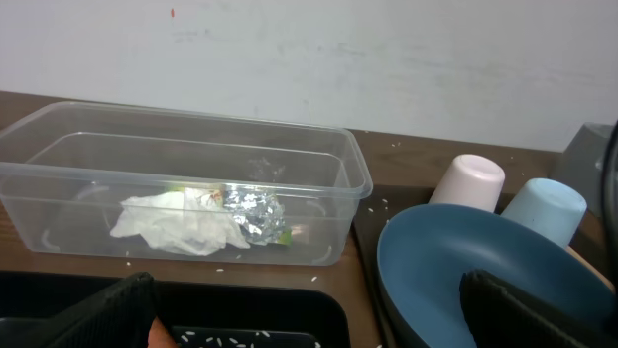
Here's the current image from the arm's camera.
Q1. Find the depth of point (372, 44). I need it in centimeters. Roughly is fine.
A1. 54cm

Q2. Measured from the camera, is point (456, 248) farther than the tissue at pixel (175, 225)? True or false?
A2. True

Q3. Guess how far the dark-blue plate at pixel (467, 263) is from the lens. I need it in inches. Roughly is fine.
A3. 13in

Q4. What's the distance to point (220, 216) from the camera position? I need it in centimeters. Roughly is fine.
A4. 27cm

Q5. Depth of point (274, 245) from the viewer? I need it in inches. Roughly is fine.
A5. 12in

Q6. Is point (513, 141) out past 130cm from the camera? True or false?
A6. False

